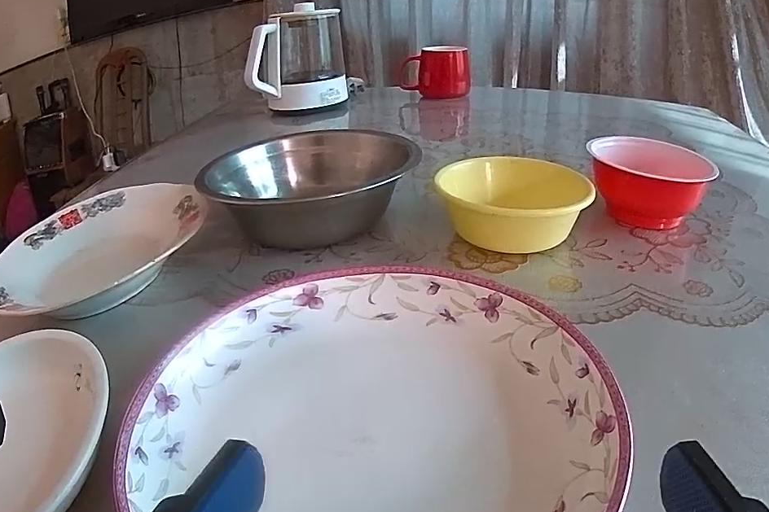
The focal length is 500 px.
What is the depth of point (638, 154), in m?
0.429
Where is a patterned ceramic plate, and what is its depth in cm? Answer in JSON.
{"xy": [441, 435], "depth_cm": 20.3}
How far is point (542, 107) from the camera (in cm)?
76.9
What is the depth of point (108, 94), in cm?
180.9
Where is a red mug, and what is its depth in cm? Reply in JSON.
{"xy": [441, 65], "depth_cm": 76.1}
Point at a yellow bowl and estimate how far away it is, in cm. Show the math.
Location: (528, 212)
Opposite edges: (446, 205), (590, 205)
Span in the image = 590 - 446 = 144 px
Real span ≈ 9.4 cm
Distance from the camera = focal length * real span / span in the image = 500 * 9.4 / 144 = 32.6 cm
